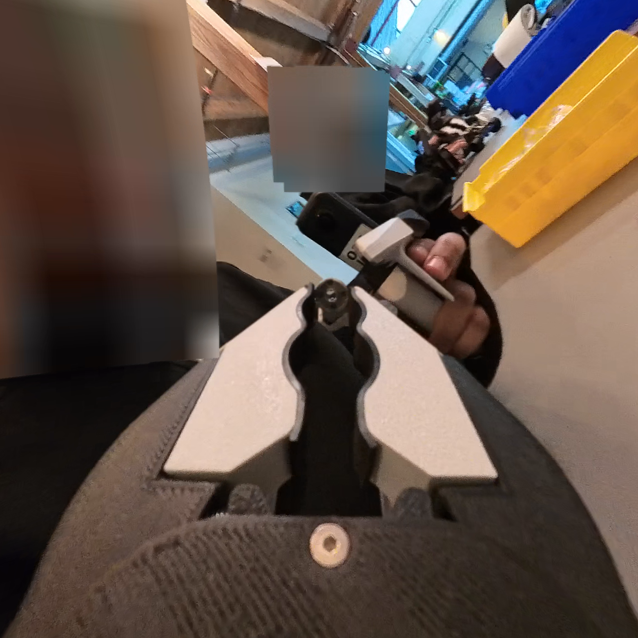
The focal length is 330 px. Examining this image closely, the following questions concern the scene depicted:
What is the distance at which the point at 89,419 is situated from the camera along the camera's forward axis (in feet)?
0.865

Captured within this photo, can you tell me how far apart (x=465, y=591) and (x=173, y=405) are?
2.63 inches

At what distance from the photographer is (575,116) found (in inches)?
14.94

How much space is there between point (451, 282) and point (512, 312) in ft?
0.665

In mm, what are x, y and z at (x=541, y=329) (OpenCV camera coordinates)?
(225, 11, 322)

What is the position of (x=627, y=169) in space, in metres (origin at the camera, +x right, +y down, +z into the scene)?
(0.376, -0.182, 0.385)

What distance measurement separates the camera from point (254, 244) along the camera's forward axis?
13.934 ft

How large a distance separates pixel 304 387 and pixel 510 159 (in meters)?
0.573

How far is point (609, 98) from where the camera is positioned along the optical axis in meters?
0.362

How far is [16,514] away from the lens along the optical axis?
21.6cm

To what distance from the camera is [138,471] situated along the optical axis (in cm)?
6.5

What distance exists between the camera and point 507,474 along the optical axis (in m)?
0.062

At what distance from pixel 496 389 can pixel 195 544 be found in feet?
1.090

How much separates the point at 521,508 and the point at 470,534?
0.014 m

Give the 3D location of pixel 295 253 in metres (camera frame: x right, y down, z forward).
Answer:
(-0.296, -0.844, 4.231)

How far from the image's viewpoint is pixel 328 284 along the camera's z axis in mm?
144

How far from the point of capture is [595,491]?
0.611 ft
